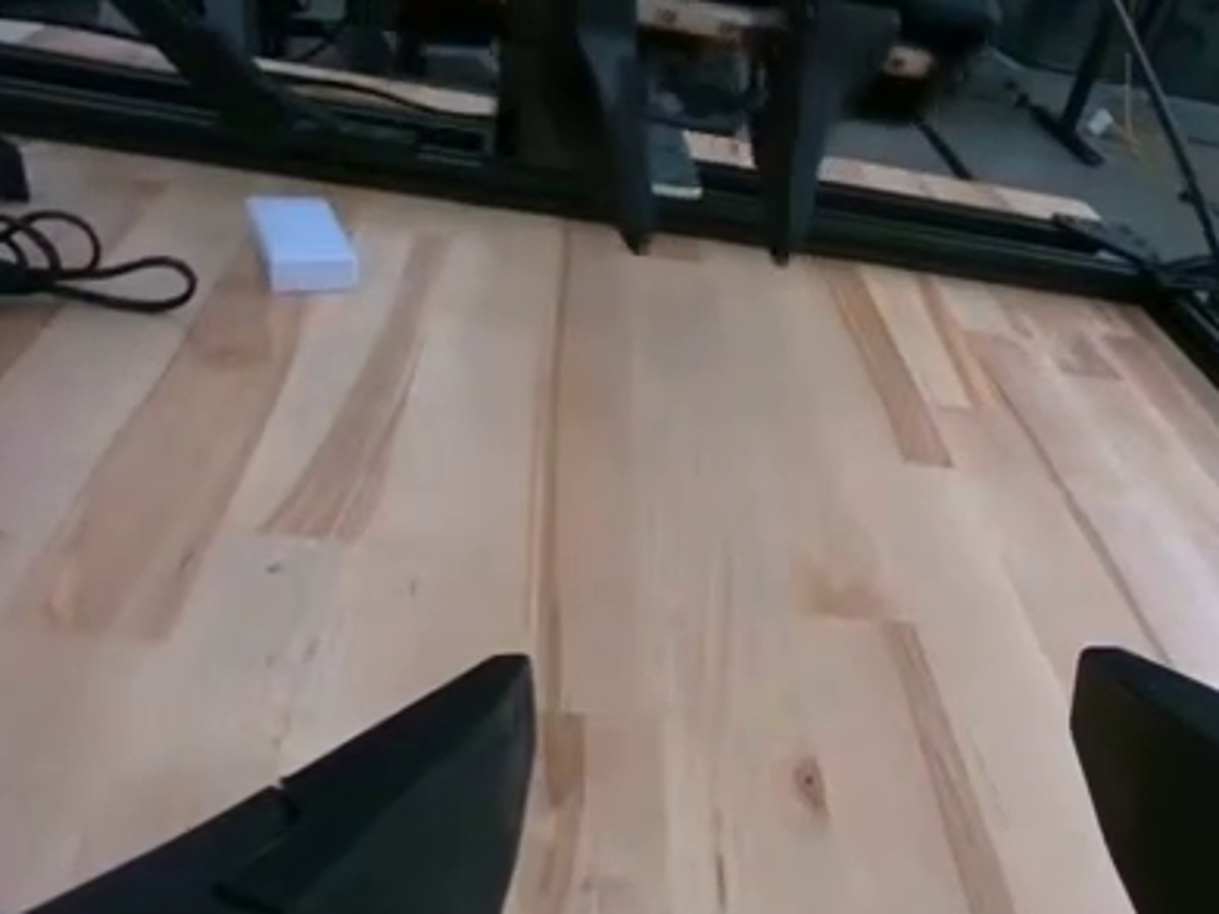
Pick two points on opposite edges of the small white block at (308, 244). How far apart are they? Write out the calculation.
Physical size ~ 3.5 cm
Endpoints: (260, 244), (350, 244)
Apparent size = 350 - 260 = 90 px
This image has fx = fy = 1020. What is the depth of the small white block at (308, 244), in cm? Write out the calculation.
Distance = focal length * physical size / apparent size = 1020 * 3.5 / 90 = 39.7 cm
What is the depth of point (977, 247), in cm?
58.7
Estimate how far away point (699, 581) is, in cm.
33.3
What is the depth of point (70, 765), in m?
0.24
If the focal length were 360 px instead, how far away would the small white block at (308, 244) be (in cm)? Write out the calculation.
Distance = focal length * physical size / apparent size = 360 * 3.5 / 90 = 14.0 cm
